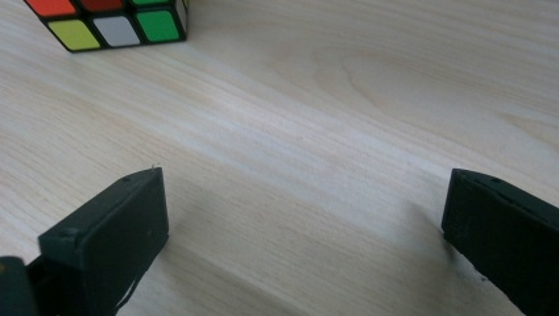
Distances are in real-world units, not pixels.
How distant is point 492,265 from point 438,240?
1.11 inches

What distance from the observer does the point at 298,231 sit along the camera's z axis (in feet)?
0.326

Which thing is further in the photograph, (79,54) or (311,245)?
(79,54)

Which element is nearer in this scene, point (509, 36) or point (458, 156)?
point (458, 156)

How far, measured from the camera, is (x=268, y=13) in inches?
5.75

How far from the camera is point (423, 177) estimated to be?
0.108 metres

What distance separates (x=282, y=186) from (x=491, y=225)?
6.3 cm

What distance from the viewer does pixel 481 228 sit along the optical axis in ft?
0.236

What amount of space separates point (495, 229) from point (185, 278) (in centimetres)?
8.9

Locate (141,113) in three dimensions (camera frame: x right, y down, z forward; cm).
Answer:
(-5.8, -1.8, 12.0)

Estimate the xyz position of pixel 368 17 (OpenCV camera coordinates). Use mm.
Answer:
(45, -71, 145)

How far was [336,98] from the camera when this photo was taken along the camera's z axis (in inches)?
4.85

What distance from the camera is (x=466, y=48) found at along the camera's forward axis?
0.445ft

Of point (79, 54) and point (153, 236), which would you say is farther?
point (79, 54)

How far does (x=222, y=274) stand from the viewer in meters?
0.093

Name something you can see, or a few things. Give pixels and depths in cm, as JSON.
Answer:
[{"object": "cube", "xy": [112, 21], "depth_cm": 12.2}]

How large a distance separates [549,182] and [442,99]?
4.9cm

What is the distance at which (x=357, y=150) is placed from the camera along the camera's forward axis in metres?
0.112
